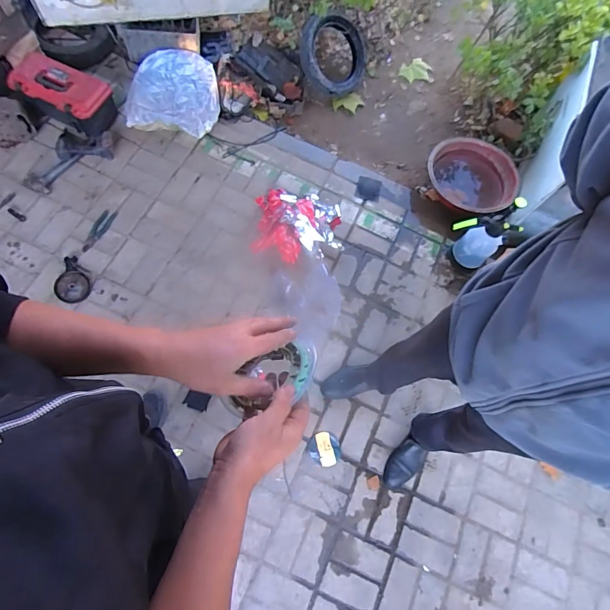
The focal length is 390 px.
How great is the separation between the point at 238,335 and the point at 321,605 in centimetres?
118.7

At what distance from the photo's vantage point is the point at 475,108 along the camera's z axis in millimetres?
1877

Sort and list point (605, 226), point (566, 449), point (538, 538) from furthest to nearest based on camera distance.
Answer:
point (538, 538) → point (566, 449) → point (605, 226)

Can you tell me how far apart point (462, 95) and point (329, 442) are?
1.76 metres

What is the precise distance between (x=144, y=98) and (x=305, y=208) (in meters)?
0.82

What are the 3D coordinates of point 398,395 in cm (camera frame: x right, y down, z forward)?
(34.1, 33.0, 143.5)

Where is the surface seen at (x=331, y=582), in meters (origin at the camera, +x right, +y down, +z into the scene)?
(0.082, 0.866, 1.227)

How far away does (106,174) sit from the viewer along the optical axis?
5.339 ft

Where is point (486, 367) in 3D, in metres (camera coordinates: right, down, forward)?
(0.281, 0.097, 0.611)

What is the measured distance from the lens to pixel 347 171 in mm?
1766

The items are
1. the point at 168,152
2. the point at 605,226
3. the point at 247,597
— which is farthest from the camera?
the point at 168,152

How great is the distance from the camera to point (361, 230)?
65.89 inches

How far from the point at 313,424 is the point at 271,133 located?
4.204ft

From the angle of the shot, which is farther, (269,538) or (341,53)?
(341,53)

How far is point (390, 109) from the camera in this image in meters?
1.94

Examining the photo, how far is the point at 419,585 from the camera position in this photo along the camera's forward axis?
1244 mm

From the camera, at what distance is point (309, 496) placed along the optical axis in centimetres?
130.3

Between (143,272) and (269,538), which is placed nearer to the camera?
(269,538)

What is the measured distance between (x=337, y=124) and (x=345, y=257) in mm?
717

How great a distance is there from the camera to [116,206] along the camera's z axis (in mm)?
1582

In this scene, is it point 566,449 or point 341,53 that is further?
point 341,53

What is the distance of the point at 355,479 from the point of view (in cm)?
133.7

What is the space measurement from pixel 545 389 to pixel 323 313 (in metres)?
1.04
